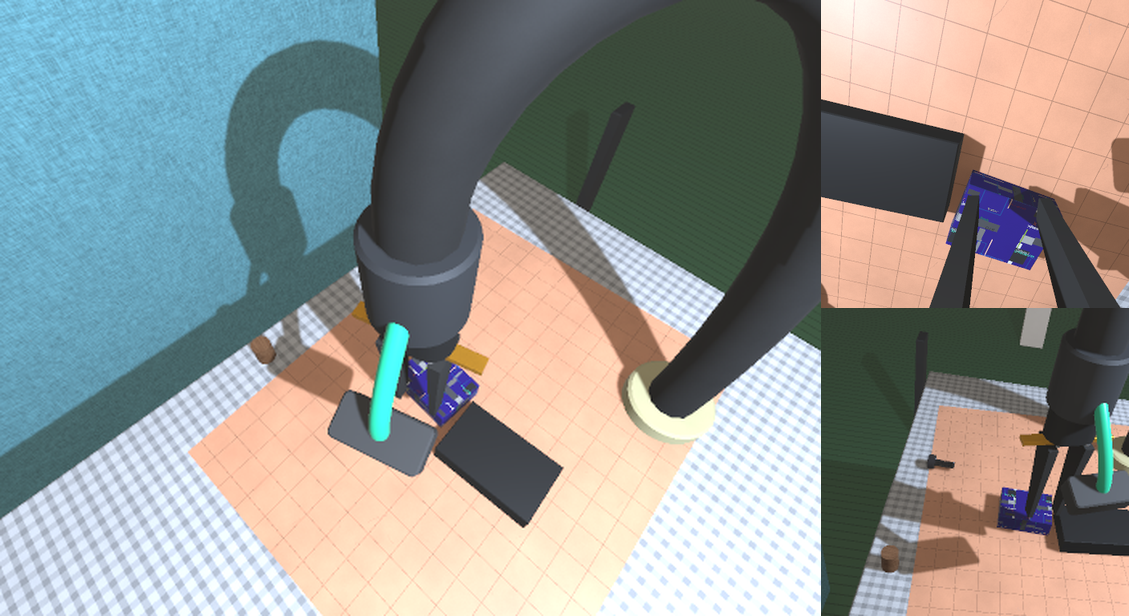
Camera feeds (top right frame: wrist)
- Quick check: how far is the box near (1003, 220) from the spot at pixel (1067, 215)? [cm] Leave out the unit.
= 6.4
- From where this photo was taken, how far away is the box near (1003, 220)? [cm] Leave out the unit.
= 15.9
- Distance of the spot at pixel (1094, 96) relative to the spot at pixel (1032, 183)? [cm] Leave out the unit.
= 8.0
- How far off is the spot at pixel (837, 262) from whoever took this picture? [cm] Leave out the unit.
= 22.4
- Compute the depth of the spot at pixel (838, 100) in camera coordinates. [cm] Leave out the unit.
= 16.5
